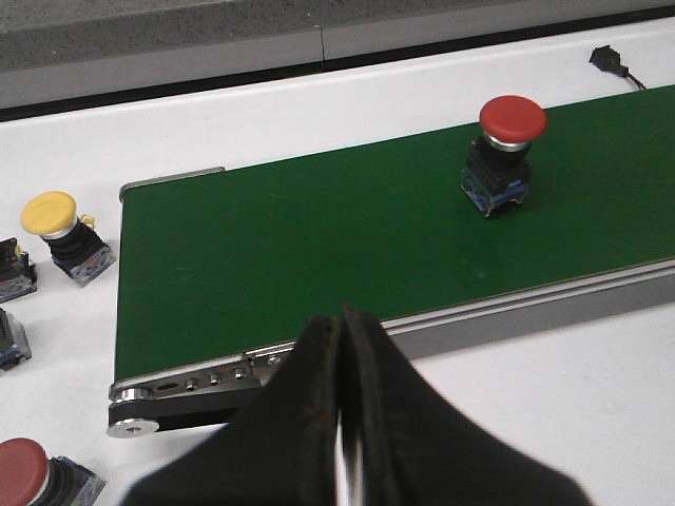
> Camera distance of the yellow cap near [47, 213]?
36.8 cm
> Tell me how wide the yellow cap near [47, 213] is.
3.6 cm
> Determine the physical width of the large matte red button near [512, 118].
3.7 cm
